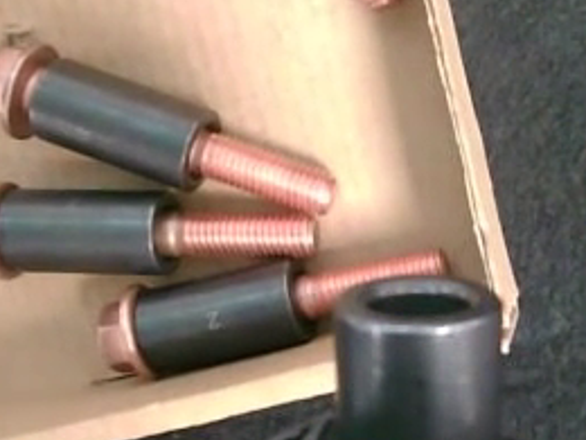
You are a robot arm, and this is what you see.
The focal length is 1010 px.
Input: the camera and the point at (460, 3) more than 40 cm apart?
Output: No
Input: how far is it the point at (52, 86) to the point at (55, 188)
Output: Approximately 2.7 cm
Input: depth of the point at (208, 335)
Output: Approximately 21.8 cm
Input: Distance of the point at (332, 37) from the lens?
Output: Approximately 22.0 cm
